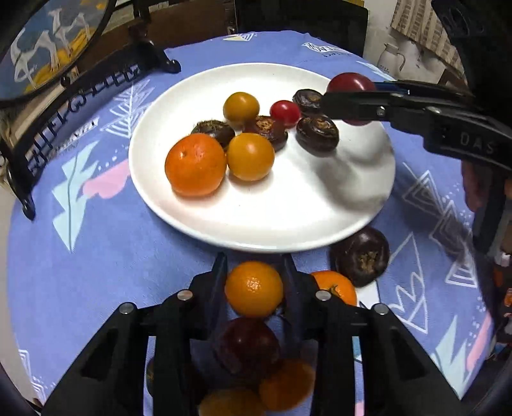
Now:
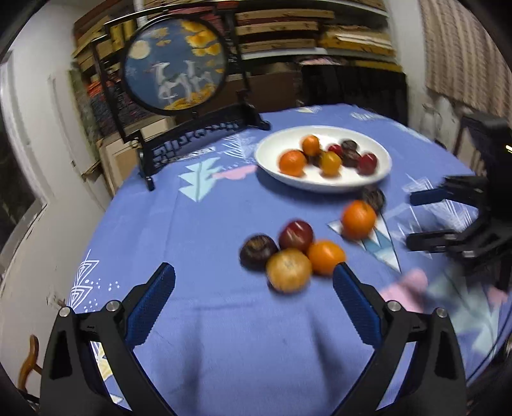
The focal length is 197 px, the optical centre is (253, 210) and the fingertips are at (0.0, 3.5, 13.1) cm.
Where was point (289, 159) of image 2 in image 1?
[184, 160]
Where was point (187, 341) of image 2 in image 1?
out of view
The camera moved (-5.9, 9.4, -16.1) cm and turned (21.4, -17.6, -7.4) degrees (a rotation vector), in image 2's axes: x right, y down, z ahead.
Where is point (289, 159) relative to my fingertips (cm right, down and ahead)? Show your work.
In image 1: (184, 160)
Lens distortion: small
Without the rotation = (184, 160) rotated by (-21.4, 17.6, 7.4) degrees = (250, 232)
Parallax in y = 232 - 159 = 73 px
Pixels from centre = 232 - 210 = 22 px
Depth = (focal length * move down - pixels from centre * move ahead) / parallax = (197 * 9.4 - 22 * (-16.1)) / 73 = (1851.8 - (-354.2)) / 73 = 2206 / 73 = 30.2 cm
Right of the camera ~ 5.7 cm
Down from the camera ~ -8.1 cm
From the fingertips = (right, down, depth) - fingertips = (5.7, -8.1, 30.2) - (0.0, 3.5, 13.1) = (5.7, -11.6, 17.1) cm
Between the fingers? no
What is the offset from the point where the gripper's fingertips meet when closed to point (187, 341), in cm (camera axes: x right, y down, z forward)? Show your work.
In image 1: out of view, so can't triangulate
Estimated depth ~ 15.2 cm
Right of the camera ~ -6.4 cm
Down from the camera ~ 12.7 cm
From the fingertips = (right, down, depth) - fingertips = (-6.4, 12.7, 15.2) - (0.0, 3.5, 13.1) = (-6.4, 9.2, 2.1) cm
Between the fingers? no
